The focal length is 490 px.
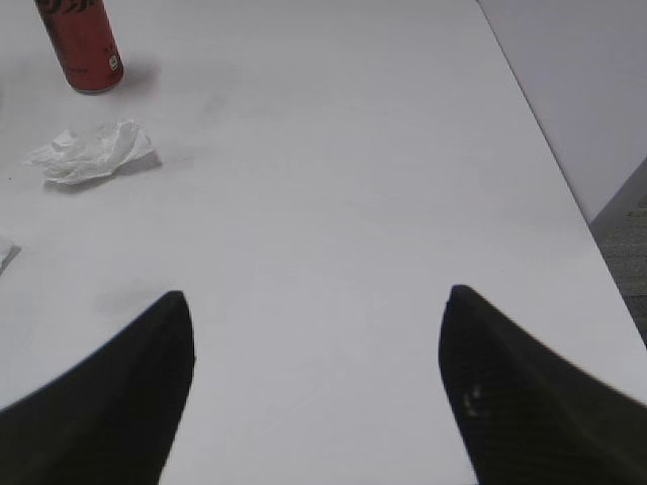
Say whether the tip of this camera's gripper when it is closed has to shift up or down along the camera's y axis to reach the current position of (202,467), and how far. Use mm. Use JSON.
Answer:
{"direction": "down", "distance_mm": 125}

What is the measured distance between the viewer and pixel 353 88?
56.0 cm

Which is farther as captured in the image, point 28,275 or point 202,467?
point 28,275

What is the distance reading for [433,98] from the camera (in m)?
0.56

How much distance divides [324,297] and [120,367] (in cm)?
31.1

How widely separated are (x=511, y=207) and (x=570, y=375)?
15.77 inches

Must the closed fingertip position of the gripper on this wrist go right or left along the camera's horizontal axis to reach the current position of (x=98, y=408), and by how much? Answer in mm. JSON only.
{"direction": "left", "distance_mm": 31}

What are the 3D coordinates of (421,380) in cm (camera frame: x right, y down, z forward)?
(6.7, 11.1, 35.3)

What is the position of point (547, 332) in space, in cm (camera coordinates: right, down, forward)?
(16.9, 8.3, 38.2)

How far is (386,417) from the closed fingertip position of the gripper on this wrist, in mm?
242

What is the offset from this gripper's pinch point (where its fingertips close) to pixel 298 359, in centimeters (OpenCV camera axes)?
(-1.8, 7.2, 23.6)

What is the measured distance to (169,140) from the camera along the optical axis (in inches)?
19.46

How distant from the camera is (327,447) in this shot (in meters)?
0.32

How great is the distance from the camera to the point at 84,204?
0.44 metres

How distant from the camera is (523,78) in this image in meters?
0.58

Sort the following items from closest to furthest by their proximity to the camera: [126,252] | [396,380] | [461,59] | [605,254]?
[396,380] → [126,252] → [461,59] → [605,254]

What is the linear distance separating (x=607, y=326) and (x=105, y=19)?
530 millimetres

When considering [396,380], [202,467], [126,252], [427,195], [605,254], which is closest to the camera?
[202,467]

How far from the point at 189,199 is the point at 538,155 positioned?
1.135ft

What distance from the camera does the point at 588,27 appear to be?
1.515 feet

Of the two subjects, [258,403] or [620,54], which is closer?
[258,403]

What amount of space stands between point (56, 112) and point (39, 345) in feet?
0.86

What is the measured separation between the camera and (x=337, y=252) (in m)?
0.42

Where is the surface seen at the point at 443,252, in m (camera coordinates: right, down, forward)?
(0.100, 0.024, 0.423)

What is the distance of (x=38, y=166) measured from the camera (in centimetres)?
43.1

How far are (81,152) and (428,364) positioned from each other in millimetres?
342
